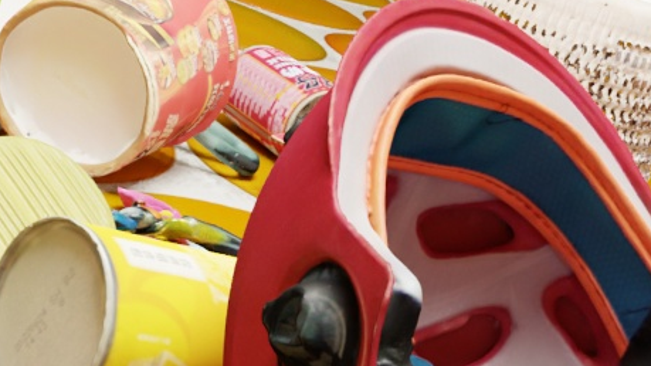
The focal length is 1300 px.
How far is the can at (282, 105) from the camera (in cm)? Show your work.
Endpoints: (239, 55), (310, 110)
Real span ~ 6.7 cm
Span in the image = sqrt((310 - 239)**2 + (110 - 55)**2) = 90 px
Distance = focal length * real span / span in the image = 1300 * 6.7 / 90 = 96.8 cm
